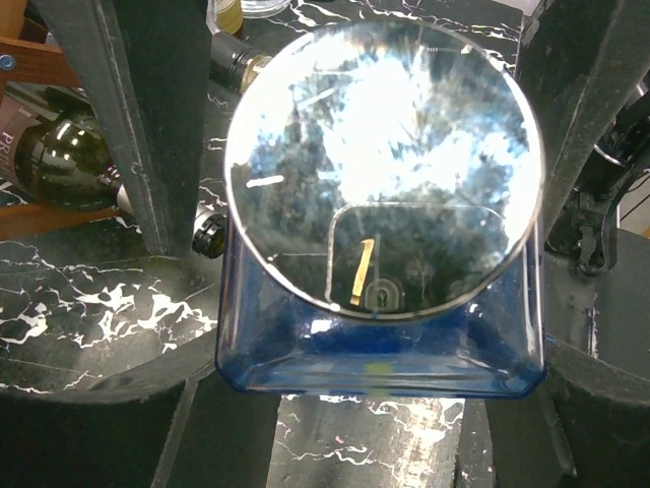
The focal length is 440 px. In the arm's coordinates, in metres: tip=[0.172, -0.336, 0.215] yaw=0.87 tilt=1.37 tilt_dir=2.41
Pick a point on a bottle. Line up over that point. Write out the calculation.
Bottle: at (49, 157)
Where the gripper would land: (383, 300)
Gap right in the image ≈ -0.188 m
Gap up in the image ≈ 0.115 m
Image right, in the arm's axes = (cos(yaw), sin(yaw)) = (cos(0.87), sin(0.87)) = (0.645, 0.764)
Image up, in the arm's axes = (-sin(yaw), cos(yaw)) = (-0.764, 0.645)
Move = gap right · image right + gap up · image up = -0.188 · (0.645, 0.764) + 0.115 · (-0.764, 0.645) = (-0.209, -0.069) m
Goal = tip + move = (0.172, -0.336) + (-0.209, -0.069) = (-0.037, -0.405) m
Distance to move = √((-0.209)² + (-0.069)²) = 0.220 m
Lined up before moving (within 0.02 m)? 0.220 ≥ 0.02, so no
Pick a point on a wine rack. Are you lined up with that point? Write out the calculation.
Wine rack: at (7, 58)
Where the gripper would land: (383, 300)
Gap right in the image ≈ -0.186 m
Gap up in the image ≈ 0.131 m
Image right, in the arm's axes = (cos(yaw), sin(yaw)) = (cos(0.87), sin(0.87)) = (0.645, 0.764)
Image up, in the arm's axes = (-sin(yaw), cos(yaw)) = (-0.764, 0.645)
Move = gap right · image right + gap up · image up = -0.186 · (0.645, 0.764) + 0.131 · (-0.764, 0.645) = (-0.220, -0.058) m
Goal = tip + move = (0.172, -0.336) + (-0.220, -0.058) = (-0.048, -0.394) m
Distance to move = √((-0.220)² + (-0.058)²) = 0.228 m
Lined up (within 0.02 m)? 0.228 ≥ 0.02, so no
